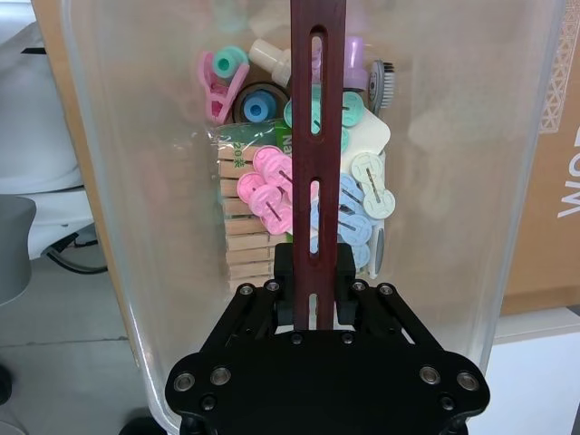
As far as I can tell, the spot at x=549, y=283 is 0.42 metres from the camera.
From where the picture was taken, the spot at x=329, y=375 is about 0.11 metres away.
From the viewpoint of this photo, the spot at x=345, y=314 is 0.16 metres away.
